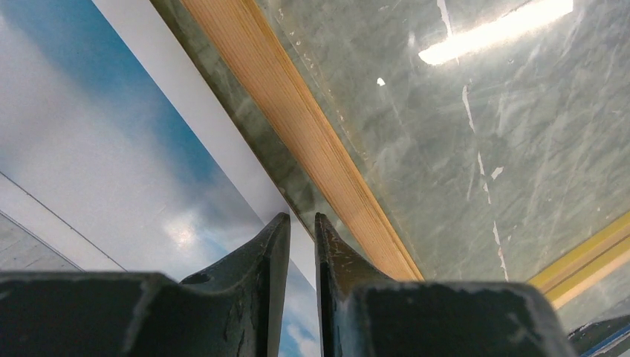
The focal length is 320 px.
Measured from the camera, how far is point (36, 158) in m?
0.11

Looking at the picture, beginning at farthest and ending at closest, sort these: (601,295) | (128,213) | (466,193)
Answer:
1. (601,295)
2. (466,193)
3. (128,213)

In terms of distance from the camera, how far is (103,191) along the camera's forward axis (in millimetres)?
122

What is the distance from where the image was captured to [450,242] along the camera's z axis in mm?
202

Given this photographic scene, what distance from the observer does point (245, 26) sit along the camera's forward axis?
0.364 ft

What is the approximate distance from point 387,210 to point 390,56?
80 mm

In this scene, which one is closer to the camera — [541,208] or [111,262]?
[111,262]

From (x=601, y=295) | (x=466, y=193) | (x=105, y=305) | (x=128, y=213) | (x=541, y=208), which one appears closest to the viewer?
(x=105, y=305)

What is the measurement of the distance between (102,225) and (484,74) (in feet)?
0.60

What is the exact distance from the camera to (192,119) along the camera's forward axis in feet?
0.39

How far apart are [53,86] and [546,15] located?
0.675ft

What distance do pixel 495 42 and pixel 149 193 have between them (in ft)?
0.55

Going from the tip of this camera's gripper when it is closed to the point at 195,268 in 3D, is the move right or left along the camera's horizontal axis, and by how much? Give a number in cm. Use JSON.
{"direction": "left", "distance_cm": 5.0}

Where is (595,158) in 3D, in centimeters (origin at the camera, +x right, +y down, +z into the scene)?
(18.5, -1.5, 20.8)

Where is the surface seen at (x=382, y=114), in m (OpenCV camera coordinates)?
(0.032, -0.030, 0.147)

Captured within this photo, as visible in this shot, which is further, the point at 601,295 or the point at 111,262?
the point at 601,295

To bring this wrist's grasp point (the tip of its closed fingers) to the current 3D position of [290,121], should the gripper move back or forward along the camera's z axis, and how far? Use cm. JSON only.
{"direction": "back", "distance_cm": 1.9}

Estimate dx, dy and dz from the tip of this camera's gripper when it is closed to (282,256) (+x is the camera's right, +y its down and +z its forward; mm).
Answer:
(-6, 11, -27)

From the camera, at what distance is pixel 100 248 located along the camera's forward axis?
131 mm

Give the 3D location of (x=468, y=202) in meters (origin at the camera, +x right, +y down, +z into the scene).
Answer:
(0.092, 0.013, 0.191)

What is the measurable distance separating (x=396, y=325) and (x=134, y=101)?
4.54 inches

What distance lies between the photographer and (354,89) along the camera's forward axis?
5.43 inches

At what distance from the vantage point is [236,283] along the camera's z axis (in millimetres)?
69

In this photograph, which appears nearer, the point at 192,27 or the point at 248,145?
the point at 192,27

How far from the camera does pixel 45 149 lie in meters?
0.11

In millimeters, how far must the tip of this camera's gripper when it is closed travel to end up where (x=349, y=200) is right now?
27
